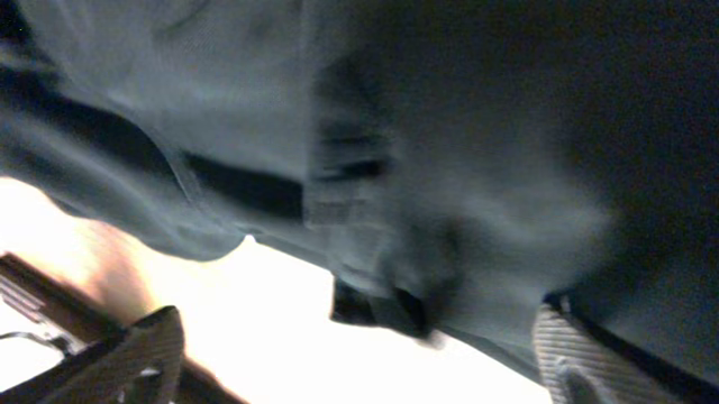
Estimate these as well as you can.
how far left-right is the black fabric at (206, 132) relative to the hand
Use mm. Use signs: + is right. -60
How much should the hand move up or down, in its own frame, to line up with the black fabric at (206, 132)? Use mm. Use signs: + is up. 36
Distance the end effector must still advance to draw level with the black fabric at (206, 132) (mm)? 69
